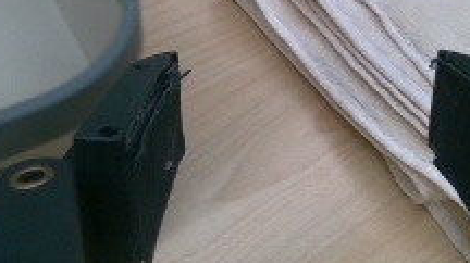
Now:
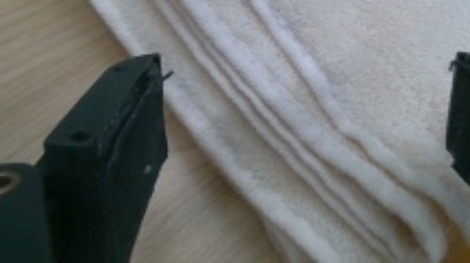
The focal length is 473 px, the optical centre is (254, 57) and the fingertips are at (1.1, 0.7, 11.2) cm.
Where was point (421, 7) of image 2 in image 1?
out of view
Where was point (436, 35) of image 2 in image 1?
out of view
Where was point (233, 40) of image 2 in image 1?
[376, 52]
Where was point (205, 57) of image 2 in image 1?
[356, 64]
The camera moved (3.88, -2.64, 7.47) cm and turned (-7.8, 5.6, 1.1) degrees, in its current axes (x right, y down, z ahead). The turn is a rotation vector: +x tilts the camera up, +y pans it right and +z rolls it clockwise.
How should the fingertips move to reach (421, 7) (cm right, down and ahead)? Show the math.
Same point in image 1: out of view, so can't triangulate
Estimated depth ≈ 14.7 cm
Right of the camera = (x - centre x) × depth / focal length = (421 - 254) × 14.7 / 473 = 5.2 cm
Down from the camera = (y - centre y) × depth / focal length = (7 - 57) × 14.7 / 473 = -1.6 cm
From the fingertips = (right, down, depth) - fingertips = (5.2, -1.6, 14.7) - (1.1, 0.7, 11.2) = (4.1, -2.3, 3.5) cm
Between the fingers? no
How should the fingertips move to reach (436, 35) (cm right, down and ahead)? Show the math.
Same point in image 1: out of view, so can't triangulate
Estimated depth ≈ 14.2 cm
Right of the camera = (x - centre x) × depth / focal length = (436 - 254) × 14.2 / 473 = 5.5 cm
Down from the camera = (y - centre y) × depth / focal length = (35 - 57) × 14.2 / 473 = -0.7 cm
From the fingertips = (right, down, depth) - fingertips = (5.5, -0.7, 14.2) - (1.1, 0.7, 11.2) = (4.4, -1.4, 3.0) cm
Between the fingers? no
